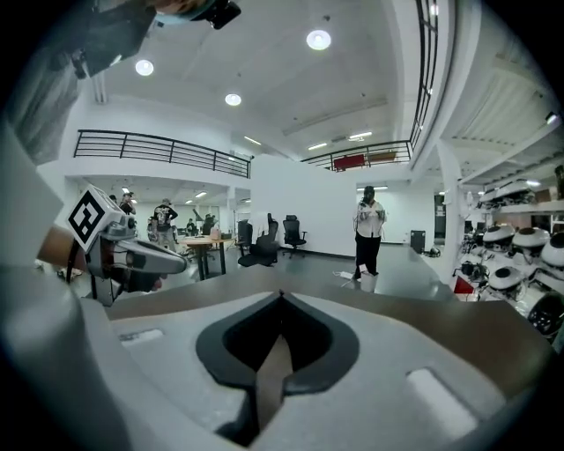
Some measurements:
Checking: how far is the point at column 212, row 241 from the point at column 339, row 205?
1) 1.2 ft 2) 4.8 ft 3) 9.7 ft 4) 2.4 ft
3
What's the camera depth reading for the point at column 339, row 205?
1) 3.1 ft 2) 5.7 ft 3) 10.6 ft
3
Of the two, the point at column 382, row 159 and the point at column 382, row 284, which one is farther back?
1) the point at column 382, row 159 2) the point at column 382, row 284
1
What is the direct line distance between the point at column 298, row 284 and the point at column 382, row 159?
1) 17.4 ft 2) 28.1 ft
1
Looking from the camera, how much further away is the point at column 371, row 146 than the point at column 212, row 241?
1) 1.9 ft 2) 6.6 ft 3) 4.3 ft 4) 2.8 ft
2
